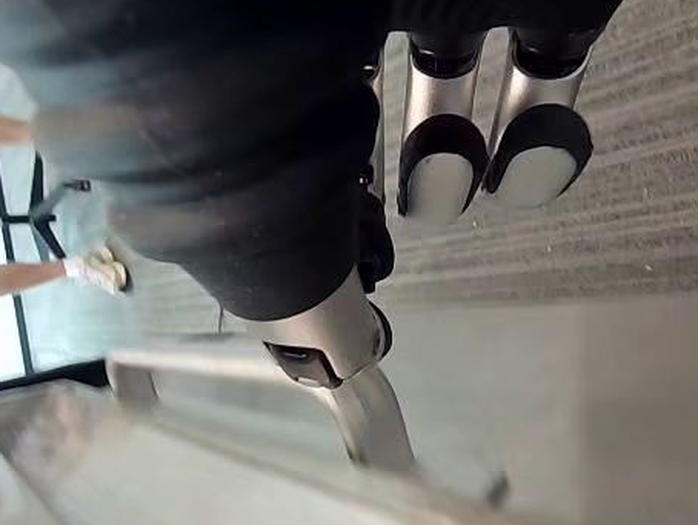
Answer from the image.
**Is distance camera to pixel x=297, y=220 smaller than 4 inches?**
yes

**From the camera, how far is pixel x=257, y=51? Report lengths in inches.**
2.0 inches

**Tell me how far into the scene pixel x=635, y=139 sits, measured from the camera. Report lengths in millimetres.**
563 millimetres

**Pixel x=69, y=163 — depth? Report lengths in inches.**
2.4 inches

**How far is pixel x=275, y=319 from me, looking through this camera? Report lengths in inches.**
3.6 inches

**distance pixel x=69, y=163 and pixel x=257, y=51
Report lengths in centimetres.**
3.1 centimetres

